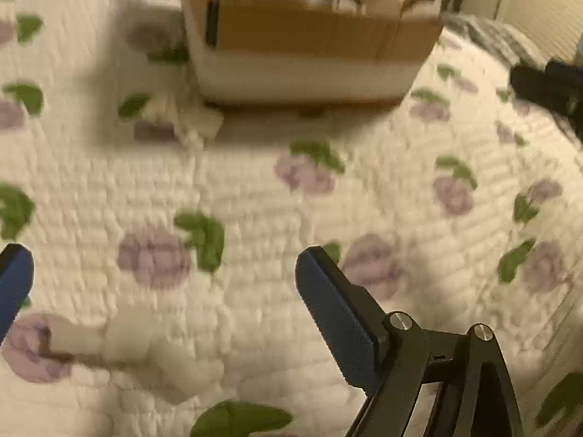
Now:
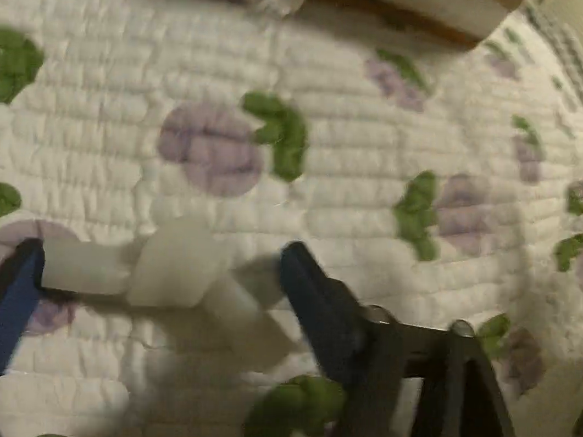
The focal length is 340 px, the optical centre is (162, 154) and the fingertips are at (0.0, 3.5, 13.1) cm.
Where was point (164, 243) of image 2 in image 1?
[121, 319]
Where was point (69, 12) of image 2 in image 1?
[48, 168]
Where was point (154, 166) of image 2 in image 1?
[115, 274]
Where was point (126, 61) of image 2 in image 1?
[90, 203]
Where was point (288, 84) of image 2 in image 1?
[209, 200]
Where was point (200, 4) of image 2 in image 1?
[140, 148]
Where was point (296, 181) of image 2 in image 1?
[216, 272]
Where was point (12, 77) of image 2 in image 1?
[15, 221]
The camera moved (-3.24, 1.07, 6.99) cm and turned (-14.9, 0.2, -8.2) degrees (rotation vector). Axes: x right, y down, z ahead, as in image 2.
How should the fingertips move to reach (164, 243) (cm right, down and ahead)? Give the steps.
Match in image 1: (121, 319)
Lens distortion: too large to triangulate
Depth ~ 10.3 cm
Right of the camera = (x - centre x) * depth / focal length = (164 - 162) * 10.3 / 340 = 0.1 cm
Down from the camera = (y - centre y) * depth / focal length = (243 - 154) * 10.3 / 340 = 2.7 cm
From the fingertips = (right, down, depth) - fingertips = (0.1, 2.7, 10.3) - (0.0, 3.5, 13.1) = (0.1, -0.8, -2.8) cm
Between the fingers? maybe
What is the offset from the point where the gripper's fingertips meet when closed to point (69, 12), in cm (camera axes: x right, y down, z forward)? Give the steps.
Match in image 1: (48, 168)
Lens distortion: too large to triangulate
Depth ~ 16.0 cm
Right of the camera ~ -4.8 cm
Down from the camera ~ -7.3 cm
From the fingertips = (right, down, depth) - fingertips = (-4.8, -7.3, 16.0) - (0.0, 3.5, 13.1) = (-4.8, -10.8, 2.9) cm
Between the fingers? no
